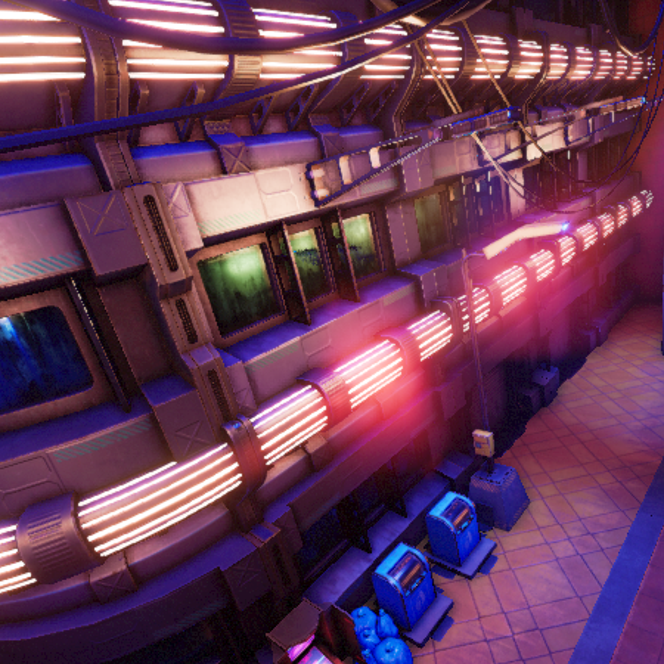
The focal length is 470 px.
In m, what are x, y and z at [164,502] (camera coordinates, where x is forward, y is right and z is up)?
(5.44, -1.89, -1.97)

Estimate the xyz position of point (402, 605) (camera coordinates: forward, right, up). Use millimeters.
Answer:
(7428, 1179, -4587)

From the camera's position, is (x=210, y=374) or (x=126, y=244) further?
(x=210, y=374)

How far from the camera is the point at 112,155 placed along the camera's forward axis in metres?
5.49

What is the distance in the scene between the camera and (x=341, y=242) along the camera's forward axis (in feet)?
26.3

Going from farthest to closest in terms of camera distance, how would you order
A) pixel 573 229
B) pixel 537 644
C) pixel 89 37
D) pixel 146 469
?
pixel 573 229 > pixel 537 644 > pixel 146 469 > pixel 89 37

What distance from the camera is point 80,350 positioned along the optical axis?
5715 mm

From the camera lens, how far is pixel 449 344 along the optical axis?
9.24m

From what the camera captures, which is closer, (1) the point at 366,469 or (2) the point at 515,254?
(1) the point at 366,469

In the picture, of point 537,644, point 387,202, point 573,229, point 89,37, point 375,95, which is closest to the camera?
point 89,37

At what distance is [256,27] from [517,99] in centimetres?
825

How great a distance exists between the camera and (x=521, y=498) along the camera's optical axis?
9.71 meters

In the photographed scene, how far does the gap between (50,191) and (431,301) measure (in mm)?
6254

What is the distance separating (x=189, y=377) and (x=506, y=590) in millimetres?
6747

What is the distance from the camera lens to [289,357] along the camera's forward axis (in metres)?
7.12

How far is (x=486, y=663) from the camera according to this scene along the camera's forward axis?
681 cm

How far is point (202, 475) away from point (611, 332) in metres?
17.4

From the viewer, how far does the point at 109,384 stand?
19.1 ft

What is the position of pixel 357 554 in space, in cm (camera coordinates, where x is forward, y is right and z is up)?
(881, 52, -434)

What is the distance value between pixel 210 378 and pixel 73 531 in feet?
6.95

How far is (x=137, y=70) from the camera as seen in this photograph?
5.22 metres

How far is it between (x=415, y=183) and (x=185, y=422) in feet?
19.1
